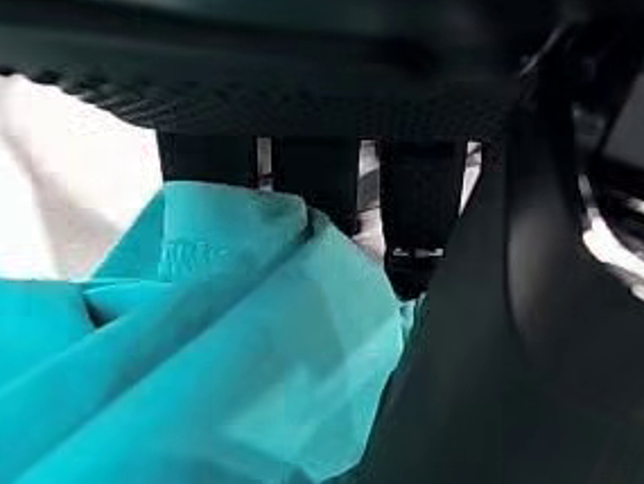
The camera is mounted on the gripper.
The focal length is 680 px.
- measured depth of the spot at x=468, y=482: 6.7 cm
- the spot at x=541, y=378 depth (from camera): 5.8 cm
- how much farther the spot at x=231, y=421 is than the spot at x=355, y=91: 2.4 cm
- distance camera to the spot at x=285, y=403: 9.5 cm
